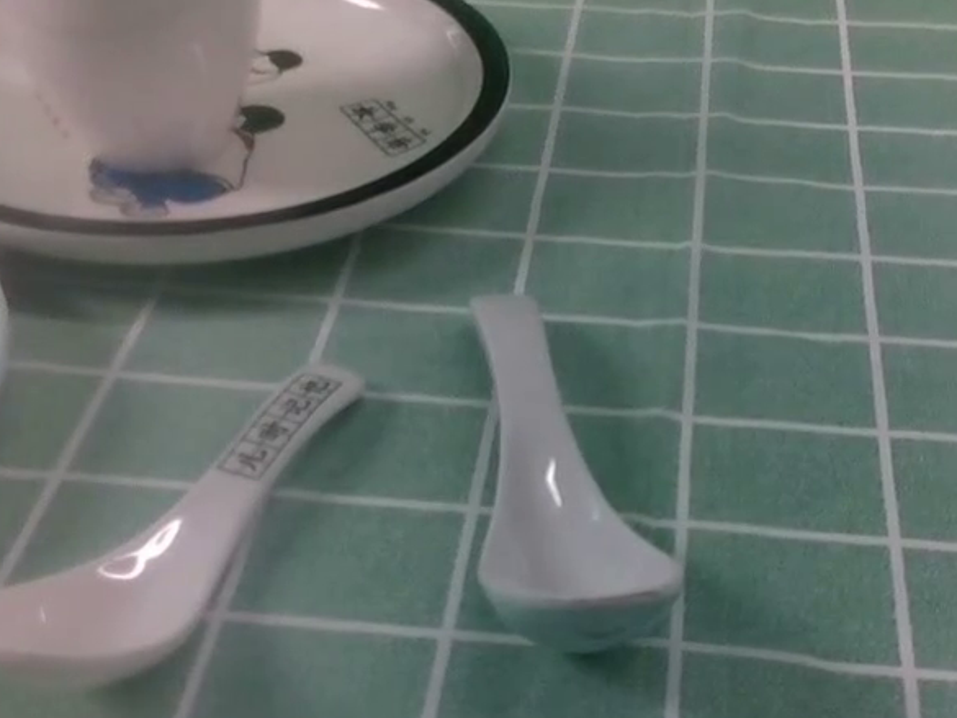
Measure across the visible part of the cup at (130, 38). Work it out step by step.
True size ≈ 6.3 cm
Endpoints: (10, 38), (254, 38)
Size in pixels = 254 - 10 = 244 px
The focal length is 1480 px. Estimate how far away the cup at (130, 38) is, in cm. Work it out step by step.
Depth = focal length · true size / size in pixels = 1480 · 6.3 / 244 = 38.2 cm
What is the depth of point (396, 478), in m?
0.35
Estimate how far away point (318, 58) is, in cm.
48.9
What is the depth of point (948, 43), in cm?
53.0
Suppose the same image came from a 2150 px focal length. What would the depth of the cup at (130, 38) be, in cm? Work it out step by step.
Depth = focal length · true size / size in pixels = 2150 · 6.3 / 244 = 55.5 cm
